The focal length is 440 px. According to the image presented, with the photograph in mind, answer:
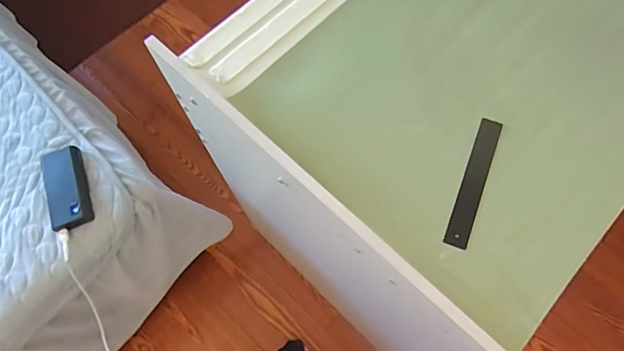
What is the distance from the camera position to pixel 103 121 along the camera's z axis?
1065 millimetres

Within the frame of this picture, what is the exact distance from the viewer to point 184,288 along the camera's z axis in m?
1.138

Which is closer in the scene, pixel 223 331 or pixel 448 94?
pixel 448 94

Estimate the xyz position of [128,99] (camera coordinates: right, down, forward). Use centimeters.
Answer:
(-56.4, -23.2, 137.1)

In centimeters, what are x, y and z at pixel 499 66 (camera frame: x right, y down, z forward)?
(22.3, -13.0, 52.0)

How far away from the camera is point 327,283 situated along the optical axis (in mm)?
1146

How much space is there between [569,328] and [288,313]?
0.702m

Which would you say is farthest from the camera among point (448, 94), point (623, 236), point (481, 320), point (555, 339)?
point (623, 236)

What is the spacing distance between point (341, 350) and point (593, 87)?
0.837 meters

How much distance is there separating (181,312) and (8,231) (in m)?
0.479

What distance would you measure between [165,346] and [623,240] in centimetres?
125.2

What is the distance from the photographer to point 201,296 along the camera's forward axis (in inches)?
44.66

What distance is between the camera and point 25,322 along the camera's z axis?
72.6cm

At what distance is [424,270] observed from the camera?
437 millimetres

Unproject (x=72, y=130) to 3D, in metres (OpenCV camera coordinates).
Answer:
(-0.437, -0.081, 0.815)

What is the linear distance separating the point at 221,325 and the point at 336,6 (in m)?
0.856

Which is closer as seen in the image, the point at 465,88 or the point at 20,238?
the point at 465,88

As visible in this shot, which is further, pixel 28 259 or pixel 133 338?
pixel 133 338

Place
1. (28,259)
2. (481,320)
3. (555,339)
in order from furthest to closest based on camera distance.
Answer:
(555,339), (28,259), (481,320)

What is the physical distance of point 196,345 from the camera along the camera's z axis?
1.097 metres

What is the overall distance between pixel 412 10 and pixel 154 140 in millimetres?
965

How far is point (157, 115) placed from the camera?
1.321 m

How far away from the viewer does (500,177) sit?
18.64 inches
